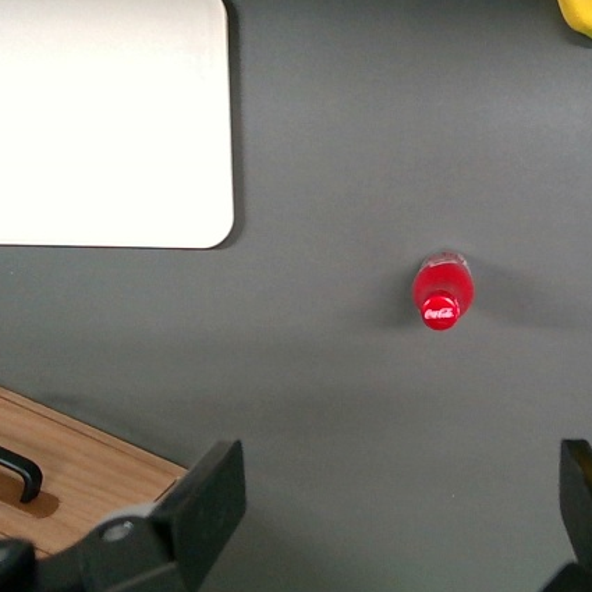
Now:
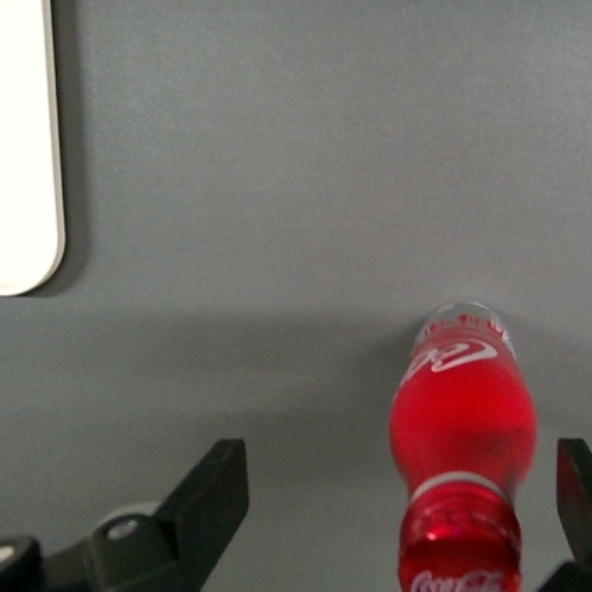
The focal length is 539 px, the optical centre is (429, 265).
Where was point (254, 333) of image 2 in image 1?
[332, 265]
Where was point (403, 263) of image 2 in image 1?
[410, 229]
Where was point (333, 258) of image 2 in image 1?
[374, 226]
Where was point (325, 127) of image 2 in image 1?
[371, 159]
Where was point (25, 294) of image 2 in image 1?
[212, 248]
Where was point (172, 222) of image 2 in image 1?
[290, 207]
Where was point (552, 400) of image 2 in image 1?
[487, 300]
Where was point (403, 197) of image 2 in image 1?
[410, 195]
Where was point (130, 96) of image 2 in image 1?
[270, 142]
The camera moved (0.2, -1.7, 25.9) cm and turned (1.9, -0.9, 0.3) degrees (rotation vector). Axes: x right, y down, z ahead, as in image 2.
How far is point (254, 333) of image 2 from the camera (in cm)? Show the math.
Match in image 1: (332, 265)
Lens distortion: small
With the camera's turn undone = (332, 265) rotated by (-1.9, 0.9, -0.3) degrees = (341, 283)
Parallax in x = 341 - 254 = 87 px
Pixels from centre = 341 - 429 = -88 px
Depth = (focal length * move right - pixels from centre * move ahead) / parallax = (539 * 0.2 - (-88) * 25.9) / 87 = (107.8 - (-2279.2)) / 87 = 2387 / 87 = 27.4 cm
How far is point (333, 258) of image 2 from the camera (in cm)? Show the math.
Match in image 1: (374, 226)
Lens distortion: small
With the camera's turn undone = (374, 226) rotated by (-1.9, 0.9, -0.3) degrees = (382, 244)
Parallax in x = 382 - 333 = 49 px
Pixels from centre = 382 - 429 = -47 px
Depth = (focal length * move right - pixels from centre * move ahead) / parallax = (539 * 0.2 - (-47) * 25.9) / 49 = (107.8 - (-1217.3)) / 49 = 1325.1 / 49 = 27.0 cm
